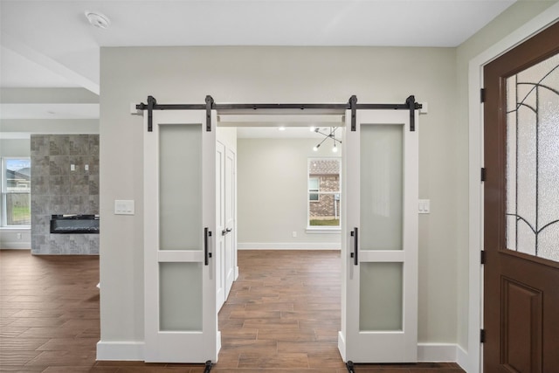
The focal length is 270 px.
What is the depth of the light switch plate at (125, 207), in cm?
229.3
